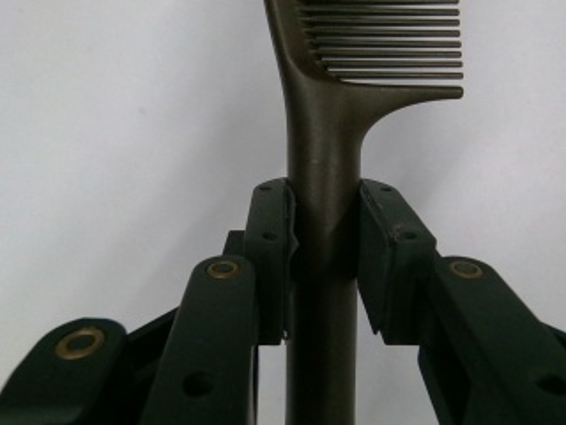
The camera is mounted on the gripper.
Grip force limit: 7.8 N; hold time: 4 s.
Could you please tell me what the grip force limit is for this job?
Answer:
7.8 N
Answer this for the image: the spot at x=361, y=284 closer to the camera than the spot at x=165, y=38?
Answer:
Yes
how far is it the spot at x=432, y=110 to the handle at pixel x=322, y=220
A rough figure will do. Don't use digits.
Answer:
Eleven centimetres
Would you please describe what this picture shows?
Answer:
A dark brown comb is held upright by its handle between the two black jaws of a gripper, against a plain, pale background.
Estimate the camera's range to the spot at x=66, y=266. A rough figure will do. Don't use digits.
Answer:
Eighteen centimetres
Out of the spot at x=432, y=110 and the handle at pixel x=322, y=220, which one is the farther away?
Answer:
The spot at x=432, y=110
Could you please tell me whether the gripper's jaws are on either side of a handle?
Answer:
Yes, they are.
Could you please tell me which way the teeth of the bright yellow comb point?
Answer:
The comb is dark brown, not yellow; its teeth point right.
